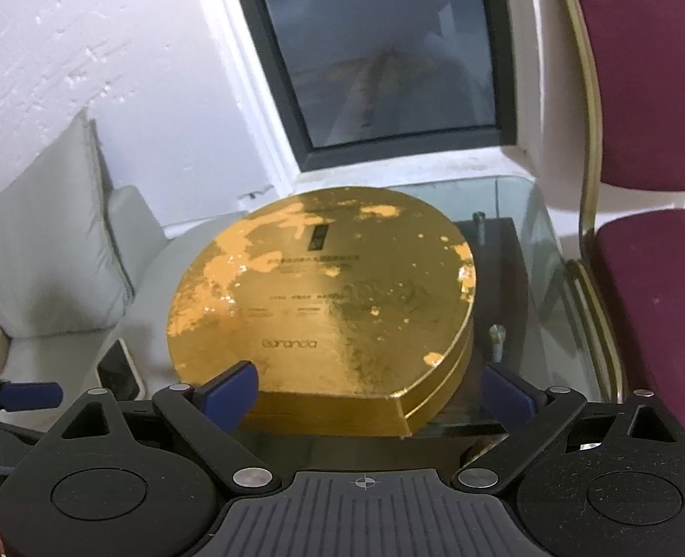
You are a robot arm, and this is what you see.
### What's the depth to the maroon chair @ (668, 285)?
Approximately 15in.

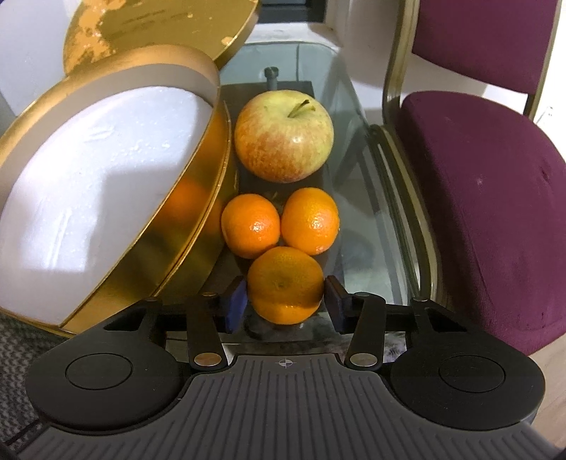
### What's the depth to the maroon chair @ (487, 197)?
Approximately 8in.

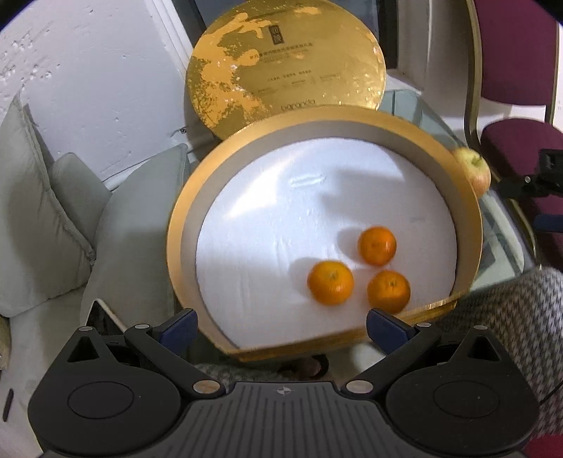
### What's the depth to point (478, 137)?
Approximately 16in.

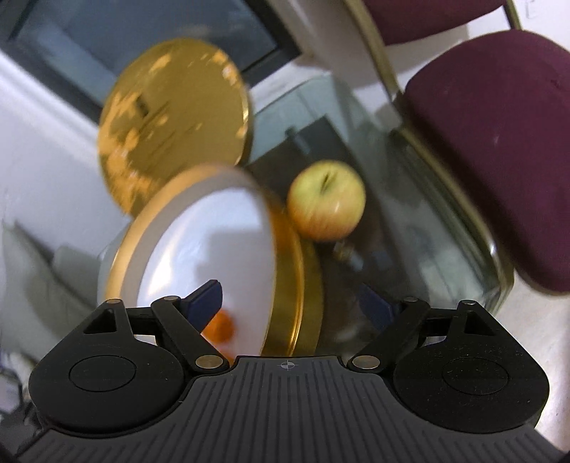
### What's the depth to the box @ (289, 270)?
Approximately 9in.

